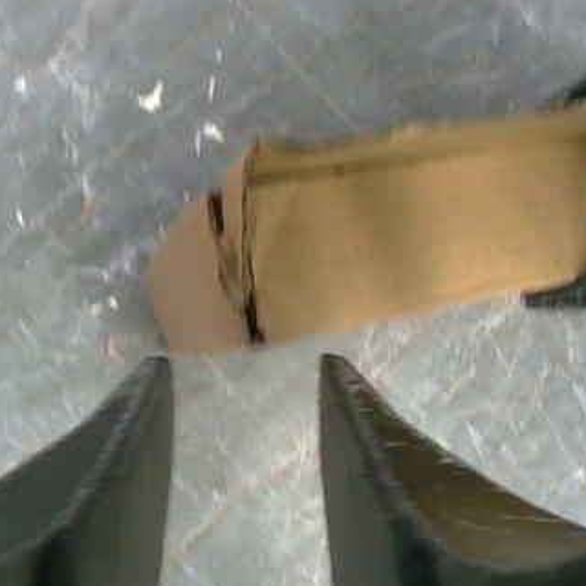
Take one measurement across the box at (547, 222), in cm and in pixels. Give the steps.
Actual span: about 3.5 cm
Endpoints: (529, 114), (558, 283)
Apparent span = sqrt((558 - 529)^2 + (283 - 114)^2) = 171 px
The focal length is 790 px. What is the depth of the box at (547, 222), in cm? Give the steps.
Distance from the camera = focal length * actual span / apparent span = 790 * 3.5 / 171 = 16.2 cm
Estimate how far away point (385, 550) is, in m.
0.079
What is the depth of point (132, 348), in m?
0.273
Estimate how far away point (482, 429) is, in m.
0.294
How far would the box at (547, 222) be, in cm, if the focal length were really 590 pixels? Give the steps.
Distance from the camera = focal length * actual span / apparent span = 590 * 3.5 / 171 = 12.1 cm
